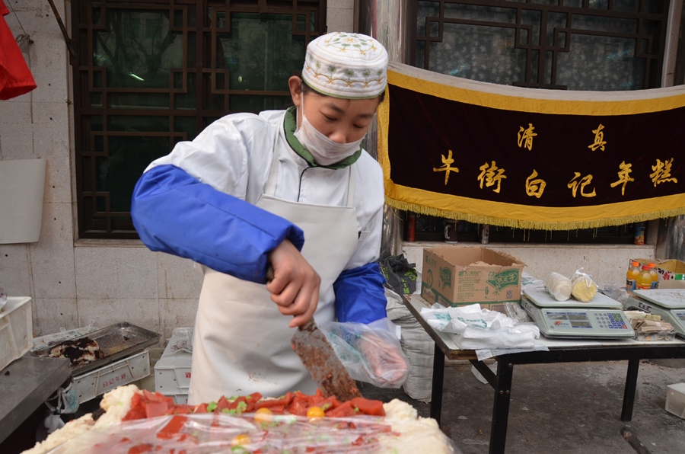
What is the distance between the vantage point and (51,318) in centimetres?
404

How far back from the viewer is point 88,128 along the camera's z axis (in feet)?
13.0

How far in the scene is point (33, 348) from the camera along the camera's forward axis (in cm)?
325

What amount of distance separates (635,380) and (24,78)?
4.84m

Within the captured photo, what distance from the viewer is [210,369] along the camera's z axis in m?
1.53

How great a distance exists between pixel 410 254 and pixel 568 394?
184 centimetres

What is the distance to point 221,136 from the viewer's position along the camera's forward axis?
4.32 feet

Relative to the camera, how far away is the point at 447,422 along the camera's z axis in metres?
3.34

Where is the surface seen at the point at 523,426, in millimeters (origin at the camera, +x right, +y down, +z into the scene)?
(1387, 1527, 3326)

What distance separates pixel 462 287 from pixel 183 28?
328 centimetres

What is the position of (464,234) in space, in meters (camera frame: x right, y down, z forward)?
(1.27, 0.08, 4.52)

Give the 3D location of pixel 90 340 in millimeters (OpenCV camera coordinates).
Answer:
(-1951, 874, 3354)

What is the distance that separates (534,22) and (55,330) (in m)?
5.51

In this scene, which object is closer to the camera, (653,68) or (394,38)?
(394,38)

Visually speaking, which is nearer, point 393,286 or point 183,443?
point 183,443

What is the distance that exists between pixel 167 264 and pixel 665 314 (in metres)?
3.86

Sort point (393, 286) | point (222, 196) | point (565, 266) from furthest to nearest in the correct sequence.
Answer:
point (565, 266), point (393, 286), point (222, 196)

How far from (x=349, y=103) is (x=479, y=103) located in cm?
297

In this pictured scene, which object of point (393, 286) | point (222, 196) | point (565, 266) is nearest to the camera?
point (222, 196)

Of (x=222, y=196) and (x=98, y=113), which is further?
(x=98, y=113)

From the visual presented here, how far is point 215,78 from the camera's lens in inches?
156

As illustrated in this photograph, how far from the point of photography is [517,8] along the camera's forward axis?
13.8 feet

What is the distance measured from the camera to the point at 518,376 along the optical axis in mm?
4109
